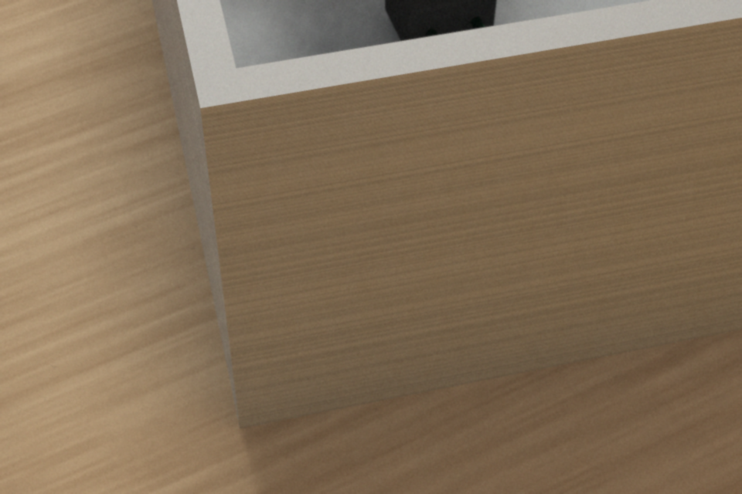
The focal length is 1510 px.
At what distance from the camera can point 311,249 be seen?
434 millimetres

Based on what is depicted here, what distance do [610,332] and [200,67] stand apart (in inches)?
7.87

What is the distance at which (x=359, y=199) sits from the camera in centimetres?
41.9

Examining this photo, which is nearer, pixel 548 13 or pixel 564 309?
pixel 564 309

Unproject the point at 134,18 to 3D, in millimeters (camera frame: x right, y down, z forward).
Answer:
(-96, -93, 617)

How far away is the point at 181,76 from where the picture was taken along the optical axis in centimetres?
45.9

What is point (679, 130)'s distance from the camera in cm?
42.8

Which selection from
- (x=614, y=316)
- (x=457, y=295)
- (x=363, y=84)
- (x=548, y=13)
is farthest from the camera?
(x=548, y=13)

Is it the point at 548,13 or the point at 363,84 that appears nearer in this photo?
the point at 363,84

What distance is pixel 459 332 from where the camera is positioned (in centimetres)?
49.3

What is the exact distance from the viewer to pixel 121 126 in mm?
586

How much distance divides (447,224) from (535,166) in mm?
32

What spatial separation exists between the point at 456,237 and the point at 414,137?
54 millimetres

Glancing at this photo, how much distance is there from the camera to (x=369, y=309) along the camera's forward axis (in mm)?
468

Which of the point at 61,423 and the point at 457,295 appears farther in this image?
the point at 61,423

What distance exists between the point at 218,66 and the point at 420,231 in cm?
8.9

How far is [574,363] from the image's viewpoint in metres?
0.529

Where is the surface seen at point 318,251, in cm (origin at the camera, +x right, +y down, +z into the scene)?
(-1.5, 0.1, 43.6)

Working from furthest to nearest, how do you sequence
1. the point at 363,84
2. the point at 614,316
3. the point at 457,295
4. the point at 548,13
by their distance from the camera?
1. the point at 548,13
2. the point at 614,316
3. the point at 457,295
4. the point at 363,84

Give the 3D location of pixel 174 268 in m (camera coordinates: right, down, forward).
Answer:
(-0.071, 0.008, 0.549)

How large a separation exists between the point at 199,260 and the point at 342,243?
128 mm

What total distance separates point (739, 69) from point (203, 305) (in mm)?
217

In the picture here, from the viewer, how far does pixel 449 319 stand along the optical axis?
0.485 metres
